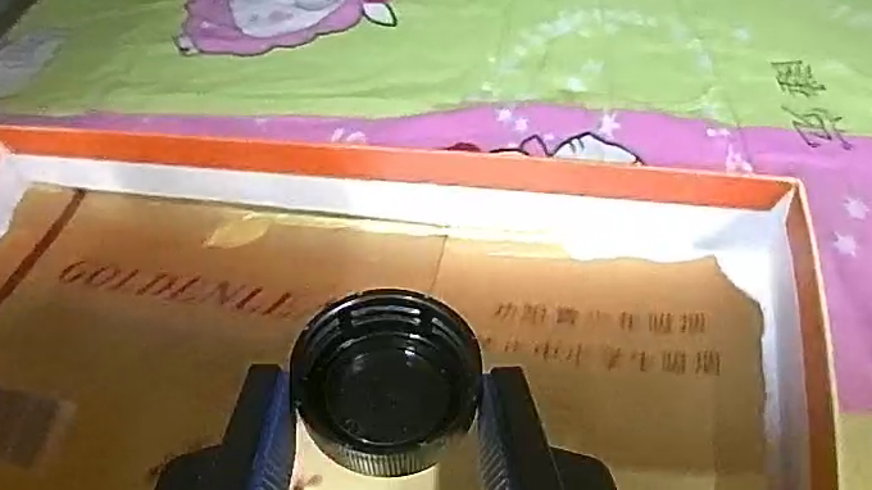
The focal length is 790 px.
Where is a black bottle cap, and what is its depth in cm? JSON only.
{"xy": [389, 367], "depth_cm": 12.7}
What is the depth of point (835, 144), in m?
0.281
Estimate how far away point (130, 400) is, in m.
0.226
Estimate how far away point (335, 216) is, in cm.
27.9
